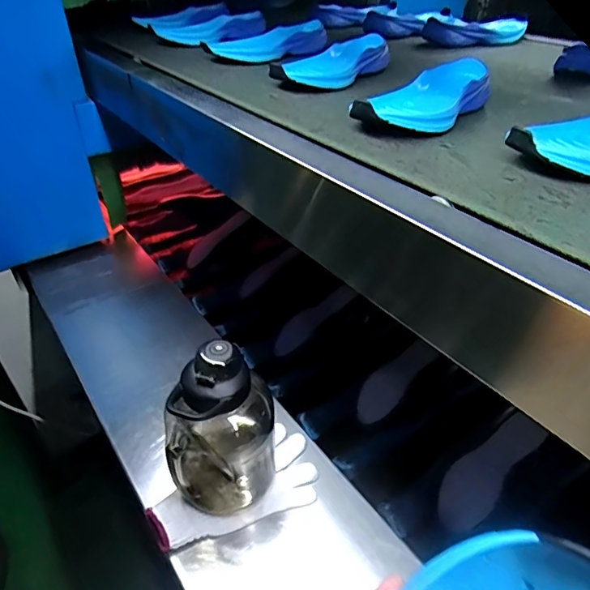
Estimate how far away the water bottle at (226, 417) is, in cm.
55.3
